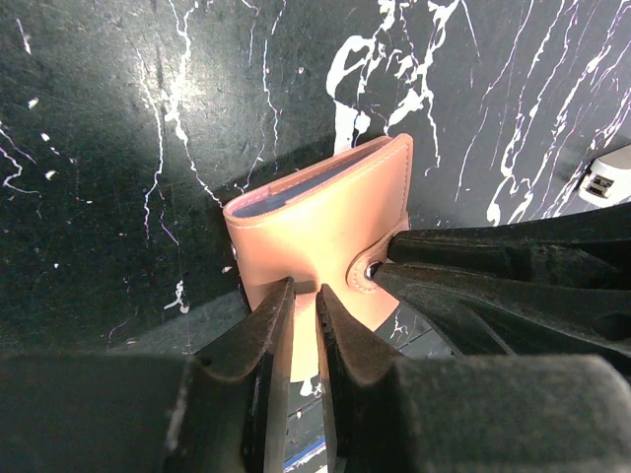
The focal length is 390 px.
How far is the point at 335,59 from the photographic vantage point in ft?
0.398

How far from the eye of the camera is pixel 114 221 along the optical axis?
0.107 meters

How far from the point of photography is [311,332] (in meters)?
0.170

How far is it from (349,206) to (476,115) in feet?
0.315

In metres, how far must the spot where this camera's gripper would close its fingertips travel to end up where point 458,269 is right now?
0.063

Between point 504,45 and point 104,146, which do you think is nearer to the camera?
point 104,146

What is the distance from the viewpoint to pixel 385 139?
150mm

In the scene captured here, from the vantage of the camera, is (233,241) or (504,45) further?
(504,45)

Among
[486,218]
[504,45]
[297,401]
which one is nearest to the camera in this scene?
[504,45]

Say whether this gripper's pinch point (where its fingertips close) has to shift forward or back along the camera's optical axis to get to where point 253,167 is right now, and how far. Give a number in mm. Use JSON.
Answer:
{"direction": "back", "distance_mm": 24}

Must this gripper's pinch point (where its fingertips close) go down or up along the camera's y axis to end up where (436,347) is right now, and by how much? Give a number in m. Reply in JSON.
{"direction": "down", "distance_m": 0.080}

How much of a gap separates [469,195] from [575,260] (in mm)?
107

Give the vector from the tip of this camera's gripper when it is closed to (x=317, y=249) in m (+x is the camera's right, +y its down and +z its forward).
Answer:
(0.005, -0.015, -0.010)

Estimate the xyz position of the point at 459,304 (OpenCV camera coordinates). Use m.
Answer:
(0.053, 0.023, 0.136)

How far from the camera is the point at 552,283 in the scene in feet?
0.446

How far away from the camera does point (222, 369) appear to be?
0.069 metres

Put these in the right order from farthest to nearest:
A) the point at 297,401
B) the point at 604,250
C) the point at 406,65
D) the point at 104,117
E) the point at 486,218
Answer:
the point at 486,218
the point at 297,401
the point at 406,65
the point at 604,250
the point at 104,117

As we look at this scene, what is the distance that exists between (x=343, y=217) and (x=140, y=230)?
0.067 m

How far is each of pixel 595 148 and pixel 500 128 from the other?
0.175 metres

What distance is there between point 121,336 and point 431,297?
4.33 inches

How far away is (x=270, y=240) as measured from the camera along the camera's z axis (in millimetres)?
126

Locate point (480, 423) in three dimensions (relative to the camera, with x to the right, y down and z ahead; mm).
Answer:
(14, 15, 30)

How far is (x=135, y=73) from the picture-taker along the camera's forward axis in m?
0.090

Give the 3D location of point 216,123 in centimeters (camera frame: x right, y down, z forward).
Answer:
(-2.6, -3.3, 10.9)

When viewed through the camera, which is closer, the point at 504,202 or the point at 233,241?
the point at 233,241

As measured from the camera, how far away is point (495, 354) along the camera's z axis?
5.58 inches
